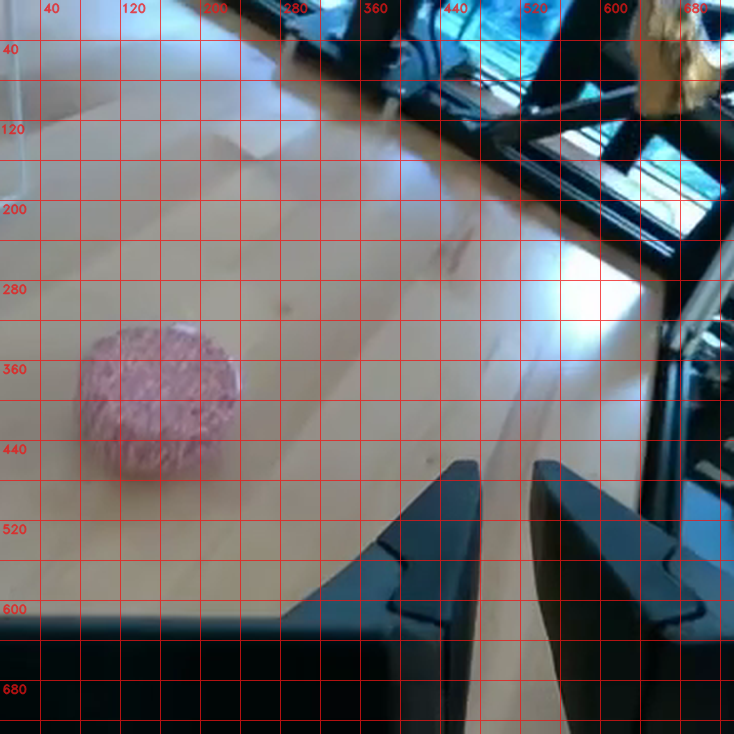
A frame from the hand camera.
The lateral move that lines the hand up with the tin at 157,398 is 0.123 metres left.
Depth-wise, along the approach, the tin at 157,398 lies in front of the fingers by 0.147 metres.
